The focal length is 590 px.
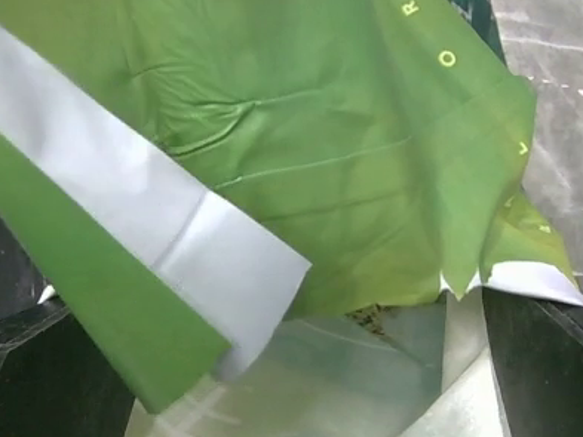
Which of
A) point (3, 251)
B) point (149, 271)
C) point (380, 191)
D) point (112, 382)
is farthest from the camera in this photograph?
point (3, 251)

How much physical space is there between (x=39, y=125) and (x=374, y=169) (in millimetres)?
53

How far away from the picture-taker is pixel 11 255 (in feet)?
1.25

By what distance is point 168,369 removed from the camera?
0.275ft

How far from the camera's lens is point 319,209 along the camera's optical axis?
98 millimetres

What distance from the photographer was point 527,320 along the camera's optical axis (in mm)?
112

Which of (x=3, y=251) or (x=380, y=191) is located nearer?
(x=380, y=191)

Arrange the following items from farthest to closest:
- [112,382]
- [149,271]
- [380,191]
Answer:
[112,382]
[380,191]
[149,271]

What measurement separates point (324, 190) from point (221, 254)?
0.02m

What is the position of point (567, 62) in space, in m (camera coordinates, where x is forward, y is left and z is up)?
(0.313, -0.155, 0.087)

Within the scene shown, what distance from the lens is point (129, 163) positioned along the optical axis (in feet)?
0.25

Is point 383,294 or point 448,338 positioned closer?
point 383,294

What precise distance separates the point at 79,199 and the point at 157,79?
0.075 feet

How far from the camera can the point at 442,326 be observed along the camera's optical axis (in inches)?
5.43

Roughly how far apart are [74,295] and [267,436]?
68 millimetres

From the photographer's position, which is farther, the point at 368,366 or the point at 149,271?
the point at 368,366

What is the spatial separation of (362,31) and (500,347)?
7.8cm

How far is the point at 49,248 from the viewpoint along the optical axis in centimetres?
7.2

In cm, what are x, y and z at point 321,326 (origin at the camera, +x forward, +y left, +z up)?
(13.8, -0.7, -2.5)

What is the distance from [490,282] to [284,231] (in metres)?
0.04

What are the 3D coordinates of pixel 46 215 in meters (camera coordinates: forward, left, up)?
(0.071, 0.029, 0.000)

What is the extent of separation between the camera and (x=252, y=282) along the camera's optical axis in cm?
8.6

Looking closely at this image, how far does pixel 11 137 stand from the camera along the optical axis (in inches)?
2.65
